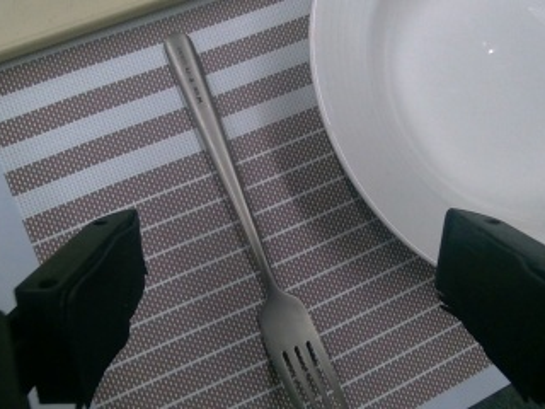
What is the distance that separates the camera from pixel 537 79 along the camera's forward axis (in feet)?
0.645

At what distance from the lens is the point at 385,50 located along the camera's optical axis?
176 mm

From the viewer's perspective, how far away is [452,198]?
6.81 inches

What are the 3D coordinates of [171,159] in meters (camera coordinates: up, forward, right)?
(0.021, 0.169, -0.047)

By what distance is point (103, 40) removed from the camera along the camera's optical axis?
16.9 centimetres

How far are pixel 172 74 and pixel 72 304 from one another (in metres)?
0.134

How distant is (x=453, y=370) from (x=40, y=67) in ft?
0.803

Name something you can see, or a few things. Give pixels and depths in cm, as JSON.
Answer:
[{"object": "white plate", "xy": [484, 109], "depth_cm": 19.2}, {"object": "fork", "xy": [237, 186], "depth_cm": 17.0}]

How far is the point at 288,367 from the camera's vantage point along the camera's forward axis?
0.170 m

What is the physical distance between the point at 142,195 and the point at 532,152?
19.3 centimetres

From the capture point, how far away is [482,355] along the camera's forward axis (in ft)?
0.621

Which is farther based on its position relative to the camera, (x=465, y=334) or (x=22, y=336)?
(x=465, y=334)

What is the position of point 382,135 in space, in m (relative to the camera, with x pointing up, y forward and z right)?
(0.029, 0.160, 0.047)

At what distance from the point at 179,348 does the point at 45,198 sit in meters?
0.090

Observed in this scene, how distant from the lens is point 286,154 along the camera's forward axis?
180 millimetres

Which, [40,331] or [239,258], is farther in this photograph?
[239,258]

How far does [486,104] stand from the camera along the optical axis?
0.192 meters
